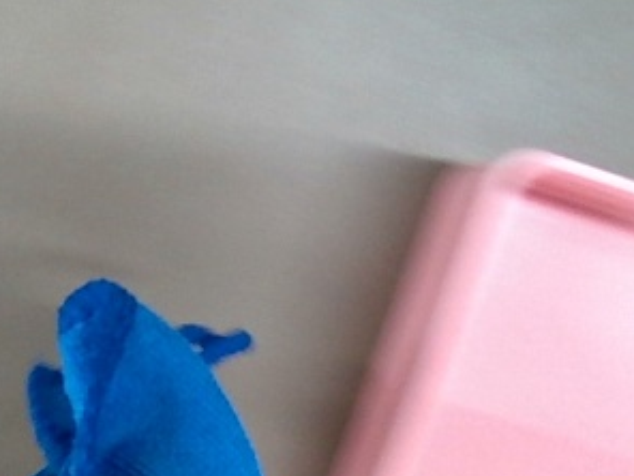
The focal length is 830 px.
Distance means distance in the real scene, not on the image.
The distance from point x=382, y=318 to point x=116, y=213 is 12.6 centimetres.
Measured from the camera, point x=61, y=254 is 35.9 centimetres away.
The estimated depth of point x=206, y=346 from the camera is 34.2 centimetres.
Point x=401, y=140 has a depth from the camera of 36.3 centimetres.
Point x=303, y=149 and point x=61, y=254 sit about 11.5 centimetres from each other.
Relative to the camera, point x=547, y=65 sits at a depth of 36.4 centimetres.
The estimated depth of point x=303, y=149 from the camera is 36.1 centimetres.
